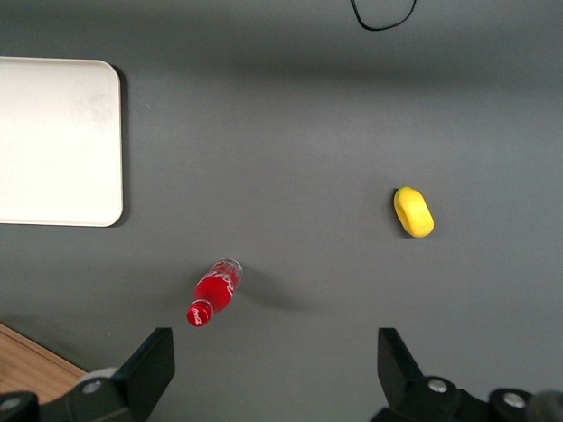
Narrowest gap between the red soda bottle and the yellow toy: 0.270 m
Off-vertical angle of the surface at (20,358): 7°
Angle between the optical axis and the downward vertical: 6°
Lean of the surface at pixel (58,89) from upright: 90°
